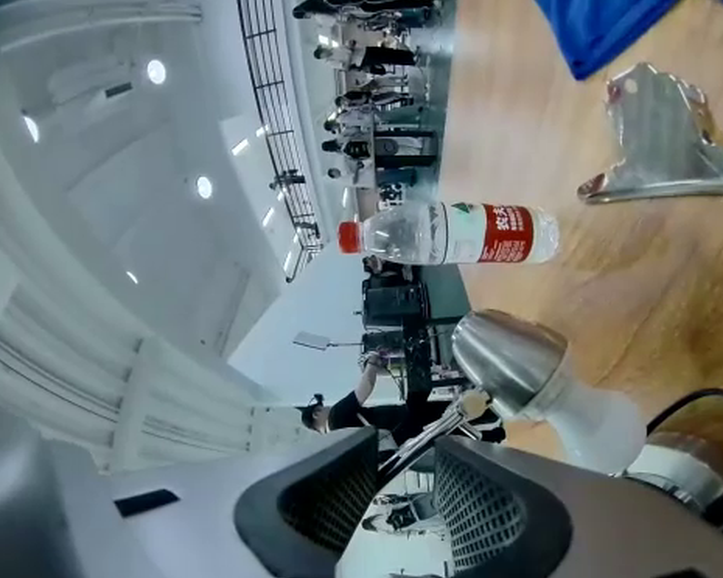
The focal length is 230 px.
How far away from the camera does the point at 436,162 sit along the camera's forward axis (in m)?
2.516

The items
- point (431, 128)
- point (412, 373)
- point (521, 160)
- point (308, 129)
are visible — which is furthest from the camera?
point (308, 129)

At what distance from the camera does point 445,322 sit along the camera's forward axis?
5.220 ft

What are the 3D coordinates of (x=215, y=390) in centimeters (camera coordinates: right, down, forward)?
(-169.3, 107.3, 238.3)

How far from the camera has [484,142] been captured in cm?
35.8

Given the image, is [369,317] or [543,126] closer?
[543,126]

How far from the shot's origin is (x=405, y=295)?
377.7 centimetres

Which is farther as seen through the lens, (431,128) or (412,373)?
(431,128)

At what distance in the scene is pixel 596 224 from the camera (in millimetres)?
143

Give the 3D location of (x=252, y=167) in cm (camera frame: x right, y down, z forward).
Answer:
(-279.2, -308.3, 569.0)

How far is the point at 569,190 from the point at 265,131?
21.568 ft

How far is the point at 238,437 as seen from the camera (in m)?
2.584

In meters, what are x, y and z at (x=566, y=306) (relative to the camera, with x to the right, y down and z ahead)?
(0.211, 0.012, 0.187)

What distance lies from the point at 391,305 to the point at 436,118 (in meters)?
2.622

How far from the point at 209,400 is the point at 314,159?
5.325 m

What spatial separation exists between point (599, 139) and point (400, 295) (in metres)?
3.711

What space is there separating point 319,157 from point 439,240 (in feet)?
20.286

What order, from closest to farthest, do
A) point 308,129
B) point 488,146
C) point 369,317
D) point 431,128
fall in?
point 488,146
point 431,128
point 369,317
point 308,129

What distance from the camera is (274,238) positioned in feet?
19.869

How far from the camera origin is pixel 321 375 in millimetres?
3040

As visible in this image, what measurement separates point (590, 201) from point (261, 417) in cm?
376.5

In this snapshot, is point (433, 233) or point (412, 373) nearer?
point (433, 233)

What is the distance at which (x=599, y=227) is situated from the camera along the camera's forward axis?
0.139 metres
